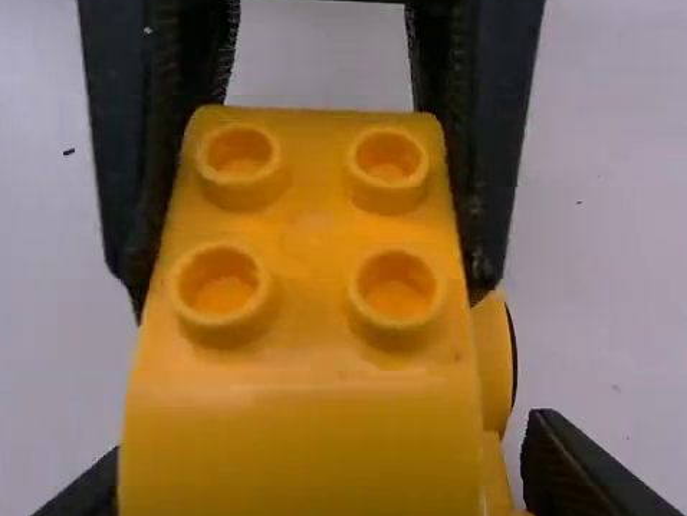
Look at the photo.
Input: What depth would a depth sensor at the camera report for the spot at pixel column 602, row 453?
A) 3.5 centimetres B) 35.5 centimetres C) 16.4 centimetres D) 7.5 centimetres
Output: D
Input: From this vantage point, how far off is the studded block at column 305, row 233?
A) 3.6 centimetres B) 5.6 centimetres
Output: B
Input: Depth to the spot at pixel column 53, row 104, please.
A) 31.7 centimetres B) 10.3 centimetres C) 5.9 centimetres D) 18.1 centimetres
Output: D
Input: Tell me the depth offset from the spot at pixel column 568, row 339 to the spot at pixel column 314, row 12.
A) 9.8 centimetres B) 5.1 centimetres
Output: A
Input: Find which of the spot at pixel column 86, row 475 and the spot at pixel column 621, row 85 lies farther from the camera.
A) the spot at pixel column 621, row 85 B) the spot at pixel column 86, row 475
Output: A
Input: How far is the spot at pixel column 621, row 85 located from the studded block at column 305, row 233?
A) 12.6 centimetres B) 30.8 centimetres C) 19.7 centimetres
Output: C
Input: Depth to the spot at pixel column 543, row 75, please.
A) 20.8 centimetres B) 10.0 centimetres
Output: A
Input: I'm wondering how far the spot at pixel column 543, row 75 is from the spot at pixel column 86, row 475.
A) 4.5 centimetres B) 9.5 centimetres C) 2.2 centimetres D) 19.9 centimetres
Output: D
